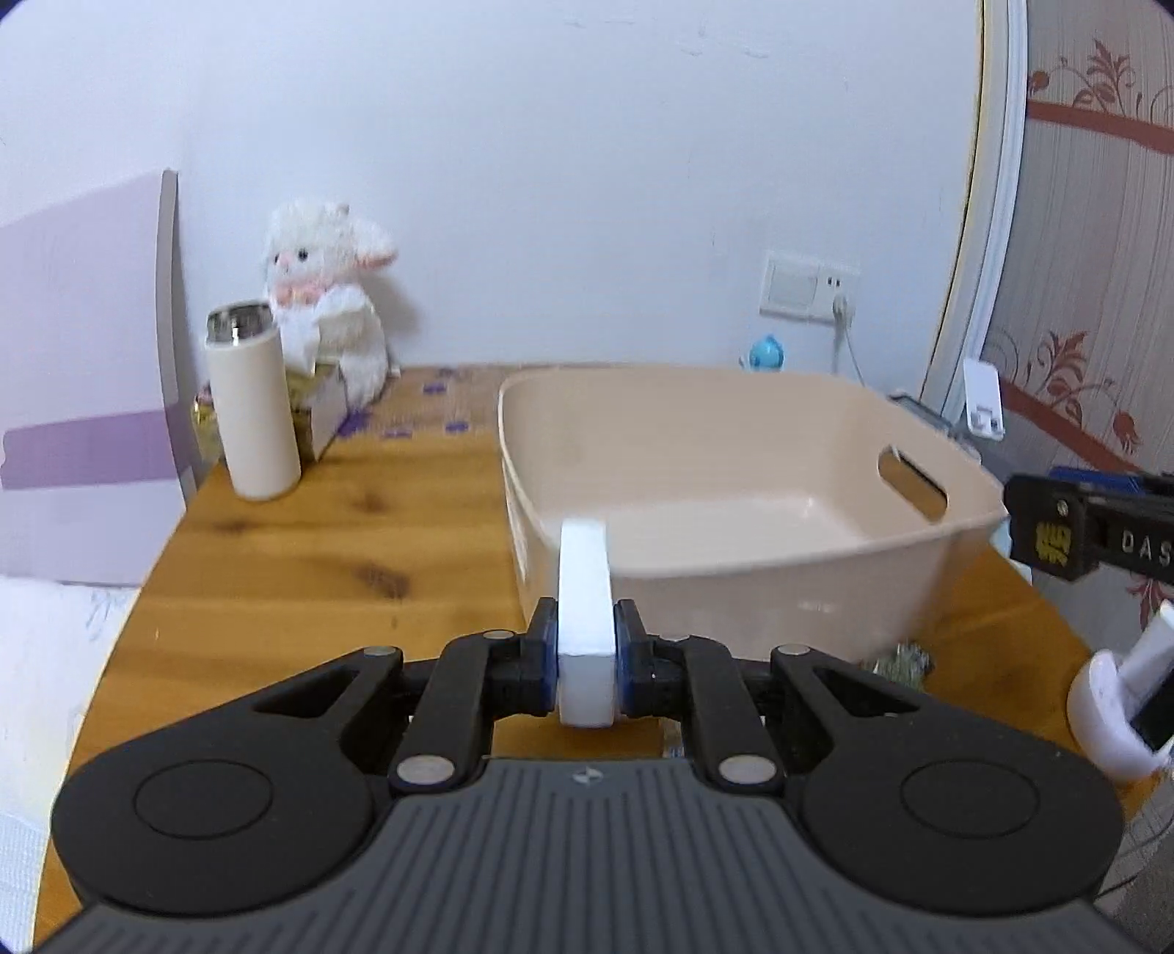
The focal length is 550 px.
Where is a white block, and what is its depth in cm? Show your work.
Position in the image: (585, 577)
Opposite edges: (558, 623), (613, 623)
Apparent size = 613 - 558 = 55 px
Physical size ≈ 1.3 cm
Distance from the camera = focal length · physical size / apparent size = 550 · 1.3 / 55 = 13.0 cm
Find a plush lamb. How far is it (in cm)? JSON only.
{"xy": [320, 249], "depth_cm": 47.2}
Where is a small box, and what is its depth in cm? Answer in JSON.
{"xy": [315, 398], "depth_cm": 44.2}
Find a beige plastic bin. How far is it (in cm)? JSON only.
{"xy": [752, 514], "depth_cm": 43.2}
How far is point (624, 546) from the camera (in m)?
0.388
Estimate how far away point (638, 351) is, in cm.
72.6
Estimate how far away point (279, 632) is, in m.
0.285
